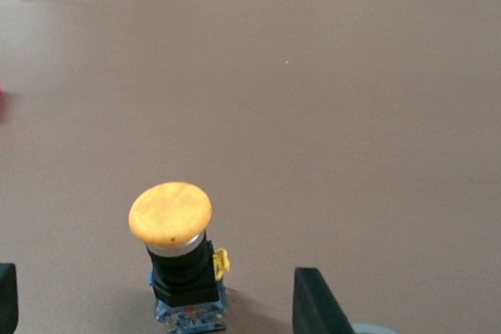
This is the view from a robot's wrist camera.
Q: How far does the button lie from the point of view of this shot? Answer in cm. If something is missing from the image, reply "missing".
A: 20
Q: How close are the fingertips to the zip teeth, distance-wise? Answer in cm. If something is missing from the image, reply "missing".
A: missing
